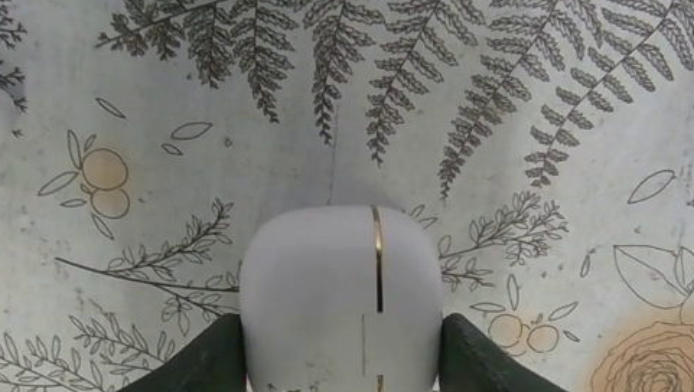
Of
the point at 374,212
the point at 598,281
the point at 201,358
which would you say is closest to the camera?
the point at 201,358

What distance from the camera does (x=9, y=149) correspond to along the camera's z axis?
0.459 ft

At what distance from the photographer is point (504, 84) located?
14.3 cm

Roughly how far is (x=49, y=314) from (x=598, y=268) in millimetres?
136

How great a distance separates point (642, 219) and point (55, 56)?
141mm

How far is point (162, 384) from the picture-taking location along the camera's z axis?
3.82 inches

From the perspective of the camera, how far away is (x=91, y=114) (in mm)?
139

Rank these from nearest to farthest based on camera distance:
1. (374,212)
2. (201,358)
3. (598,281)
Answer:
(201,358) < (374,212) < (598,281)

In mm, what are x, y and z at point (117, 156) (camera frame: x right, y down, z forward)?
(-52, -9, 142)

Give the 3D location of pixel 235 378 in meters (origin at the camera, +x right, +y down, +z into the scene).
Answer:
(-0.022, 0.037, 0.123)

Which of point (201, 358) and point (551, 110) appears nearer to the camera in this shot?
point (201, 358)

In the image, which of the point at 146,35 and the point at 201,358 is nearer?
the point at 201,358

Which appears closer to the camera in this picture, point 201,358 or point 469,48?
point 201,358

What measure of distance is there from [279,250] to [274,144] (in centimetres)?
2.7

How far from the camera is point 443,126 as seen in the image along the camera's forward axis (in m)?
0.14

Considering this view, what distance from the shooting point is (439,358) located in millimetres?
137

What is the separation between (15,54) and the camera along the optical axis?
0.14 m

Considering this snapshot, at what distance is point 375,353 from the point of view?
130 millimetres

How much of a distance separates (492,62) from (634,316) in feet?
0.25

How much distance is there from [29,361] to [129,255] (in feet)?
0.13

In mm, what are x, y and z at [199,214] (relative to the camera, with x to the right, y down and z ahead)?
(-34, 4, 146)

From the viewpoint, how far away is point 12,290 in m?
0.15
